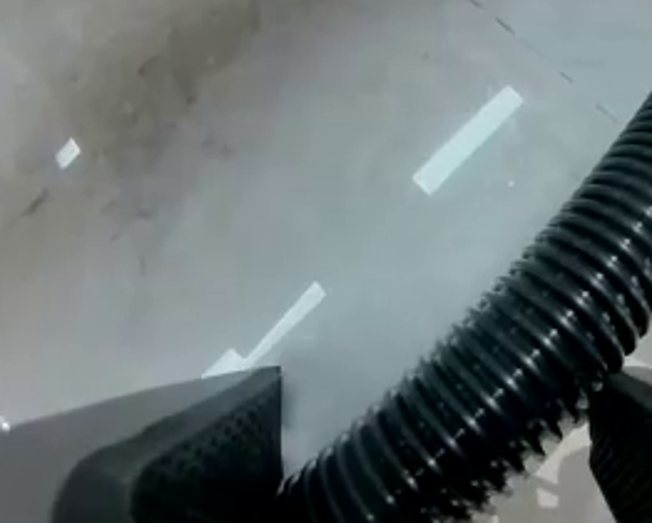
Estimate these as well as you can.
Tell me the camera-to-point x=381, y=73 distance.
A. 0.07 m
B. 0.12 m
B.
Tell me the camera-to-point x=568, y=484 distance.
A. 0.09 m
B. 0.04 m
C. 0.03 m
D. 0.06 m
A.
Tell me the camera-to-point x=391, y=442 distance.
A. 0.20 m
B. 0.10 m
B.
